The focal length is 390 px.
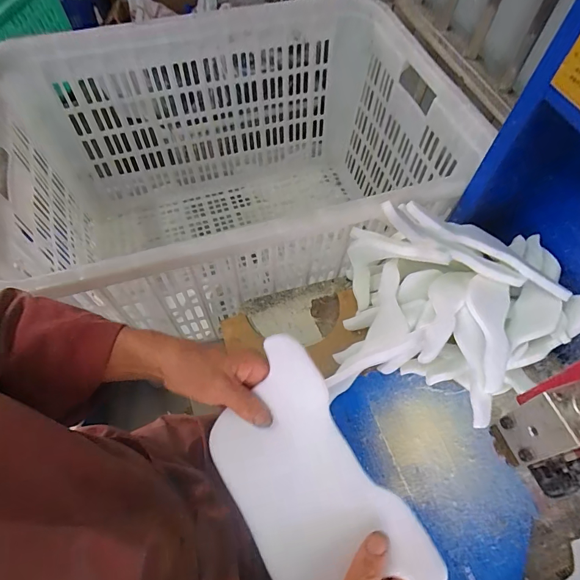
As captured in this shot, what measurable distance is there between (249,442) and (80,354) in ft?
0.574

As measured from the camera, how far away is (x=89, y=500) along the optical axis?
0.985ft

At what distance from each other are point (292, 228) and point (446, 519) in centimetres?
41.5

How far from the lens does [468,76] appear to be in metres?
0.700

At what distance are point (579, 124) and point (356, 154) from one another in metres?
0.636

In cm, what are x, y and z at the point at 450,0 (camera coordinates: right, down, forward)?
(27.8, -49.7, 70.2)

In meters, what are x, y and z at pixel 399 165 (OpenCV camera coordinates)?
(0.240, -0.270, 0.862)

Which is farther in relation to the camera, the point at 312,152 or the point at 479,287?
the point at 312,152

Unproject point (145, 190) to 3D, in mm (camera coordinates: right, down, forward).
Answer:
(-401, -273, 1100)

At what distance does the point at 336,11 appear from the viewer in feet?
2.851

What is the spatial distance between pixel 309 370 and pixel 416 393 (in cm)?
26.6

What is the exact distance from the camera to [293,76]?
36.09 inches

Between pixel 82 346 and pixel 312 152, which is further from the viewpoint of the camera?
pixel 312 152

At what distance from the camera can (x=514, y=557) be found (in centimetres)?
43.1

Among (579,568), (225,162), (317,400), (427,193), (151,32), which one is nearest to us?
(317,400)

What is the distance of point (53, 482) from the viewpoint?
0.904 feet

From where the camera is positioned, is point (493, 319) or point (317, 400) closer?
point (317, 400)

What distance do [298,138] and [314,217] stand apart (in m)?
0.591

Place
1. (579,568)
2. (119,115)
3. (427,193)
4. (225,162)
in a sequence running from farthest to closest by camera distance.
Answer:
(225,162), (119,115), (427,193), (579,568)

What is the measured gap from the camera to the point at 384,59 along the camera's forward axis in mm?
822

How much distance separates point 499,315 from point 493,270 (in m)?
0.063

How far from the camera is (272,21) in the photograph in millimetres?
837

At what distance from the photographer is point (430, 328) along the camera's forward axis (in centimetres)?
51.0
